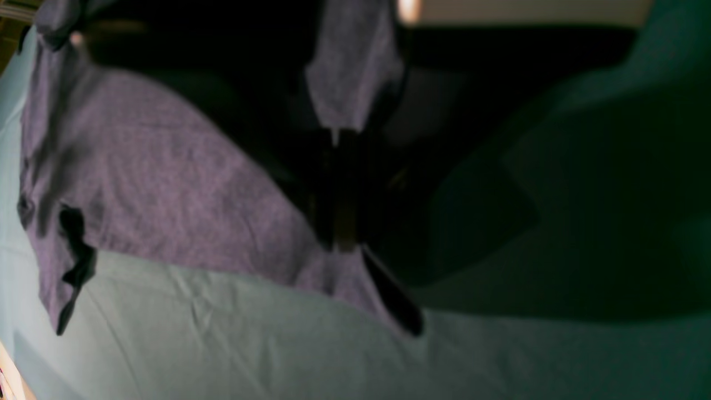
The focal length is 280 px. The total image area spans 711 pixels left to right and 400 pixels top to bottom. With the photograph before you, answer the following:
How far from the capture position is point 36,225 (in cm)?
42.0

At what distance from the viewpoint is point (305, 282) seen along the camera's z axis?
170 millimetres

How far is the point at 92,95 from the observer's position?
320mm

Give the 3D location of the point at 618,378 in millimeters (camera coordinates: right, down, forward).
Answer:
(90, 62, 101)

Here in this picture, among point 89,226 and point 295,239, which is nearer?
point 295,239

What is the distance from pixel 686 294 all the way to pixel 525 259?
1.87 inches

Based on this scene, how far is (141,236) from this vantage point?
262 millimetres

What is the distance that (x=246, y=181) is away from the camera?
19.7 cm

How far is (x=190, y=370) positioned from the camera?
0.728ft

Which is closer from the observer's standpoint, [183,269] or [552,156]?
[552,156]

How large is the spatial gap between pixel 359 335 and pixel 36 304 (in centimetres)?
55.5

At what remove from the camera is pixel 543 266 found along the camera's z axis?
0.112 m

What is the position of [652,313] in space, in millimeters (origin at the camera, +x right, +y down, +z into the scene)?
(99, 38, 97)

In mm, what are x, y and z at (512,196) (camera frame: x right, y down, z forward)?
(63, -1, 117)

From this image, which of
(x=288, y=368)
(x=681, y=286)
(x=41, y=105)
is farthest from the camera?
(x=41, y=105)

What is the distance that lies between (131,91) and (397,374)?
31.8 centimetres

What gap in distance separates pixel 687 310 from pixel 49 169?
594 millimetres

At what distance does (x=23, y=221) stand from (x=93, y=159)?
314mm

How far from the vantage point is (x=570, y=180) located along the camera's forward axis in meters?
0.109

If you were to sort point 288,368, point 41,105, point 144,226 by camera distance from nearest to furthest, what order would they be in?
1. point 288,368
2. point 144,226
3. point 41,105

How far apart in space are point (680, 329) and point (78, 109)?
1.671 feet

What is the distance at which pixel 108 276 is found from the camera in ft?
0.955
